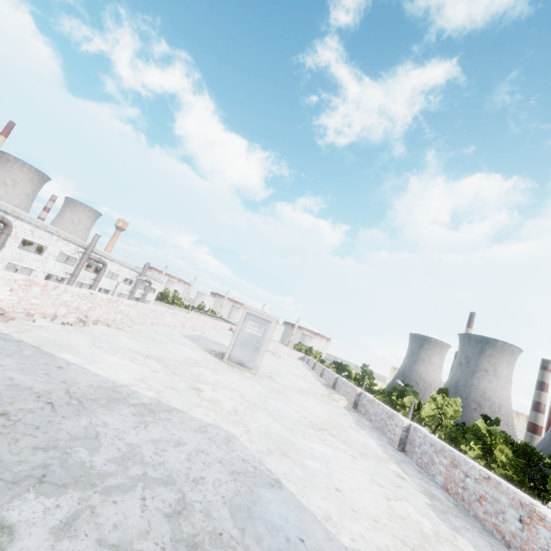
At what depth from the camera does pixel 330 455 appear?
516 centimetres

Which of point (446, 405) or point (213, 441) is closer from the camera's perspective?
point (213, 441)

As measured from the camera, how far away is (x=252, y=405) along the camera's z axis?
6375 mm

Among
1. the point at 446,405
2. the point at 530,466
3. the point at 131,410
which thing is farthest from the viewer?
the point at 446,405

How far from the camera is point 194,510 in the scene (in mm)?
2424

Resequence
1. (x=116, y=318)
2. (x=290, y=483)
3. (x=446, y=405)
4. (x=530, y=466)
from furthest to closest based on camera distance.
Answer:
(x=446, y=405), (x=530, y=466), (x=116, y=318), (x=290, y=483)

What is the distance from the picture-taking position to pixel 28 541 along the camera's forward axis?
5.42 ft

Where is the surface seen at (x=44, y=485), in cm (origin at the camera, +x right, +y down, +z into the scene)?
(-174, 158, 208)

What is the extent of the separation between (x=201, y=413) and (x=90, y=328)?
4731 millimetres

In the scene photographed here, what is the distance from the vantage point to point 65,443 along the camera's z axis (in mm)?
2611

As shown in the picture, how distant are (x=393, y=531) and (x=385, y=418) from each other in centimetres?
651

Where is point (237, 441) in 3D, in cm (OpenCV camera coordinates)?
(-58, 250, 416)

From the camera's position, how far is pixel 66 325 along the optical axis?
6797mm

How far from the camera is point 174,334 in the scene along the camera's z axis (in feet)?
41.0

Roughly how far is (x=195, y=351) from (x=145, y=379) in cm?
520

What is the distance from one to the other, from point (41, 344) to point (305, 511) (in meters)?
4.99

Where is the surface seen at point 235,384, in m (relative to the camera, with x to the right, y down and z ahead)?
(-1.12, 3.05, 7.70)

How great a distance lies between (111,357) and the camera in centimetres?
568

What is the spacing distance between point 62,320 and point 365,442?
8395 mm

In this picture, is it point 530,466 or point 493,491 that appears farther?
point 530,466

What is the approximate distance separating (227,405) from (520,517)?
5.04 metres

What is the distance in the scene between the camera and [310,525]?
2867mm

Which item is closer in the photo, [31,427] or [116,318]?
[31,427]
